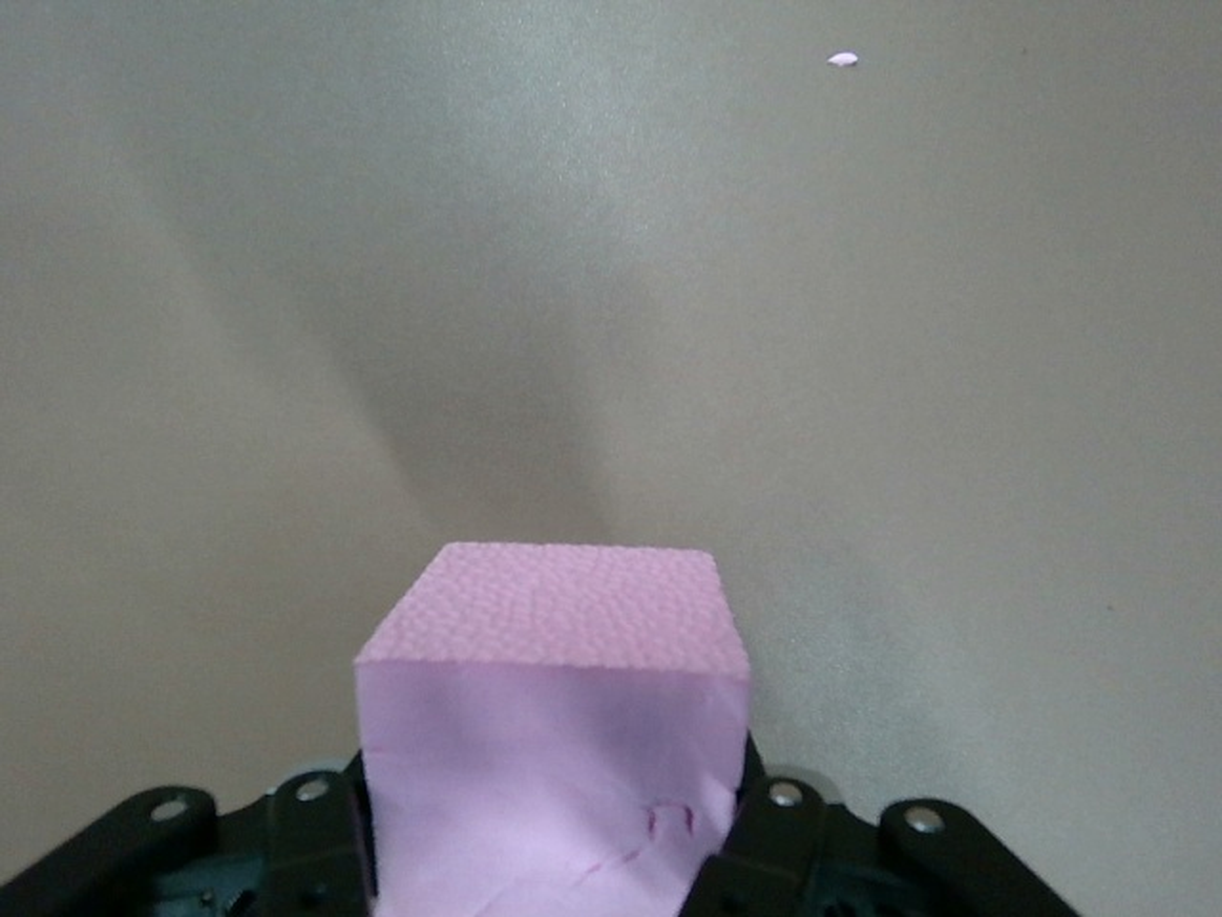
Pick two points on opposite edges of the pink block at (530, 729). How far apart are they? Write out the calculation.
Real size ≈ 5.9 cm
Edges: (361, 729), (745, 729)
Apparent size = 745 - 361 = 384 px
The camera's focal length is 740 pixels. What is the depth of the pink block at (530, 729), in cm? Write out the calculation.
Distance = focal length × real size / apparent size = 740 × 5.9 / 384 = 11.4 cm
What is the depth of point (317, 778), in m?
0.115
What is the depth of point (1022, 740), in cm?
27.1
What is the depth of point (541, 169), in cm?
24.7
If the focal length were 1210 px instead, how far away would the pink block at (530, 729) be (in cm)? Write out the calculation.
Distance = focal length × real size / apparent size = 1210 × 5.9 / 384 = 18.6 cm
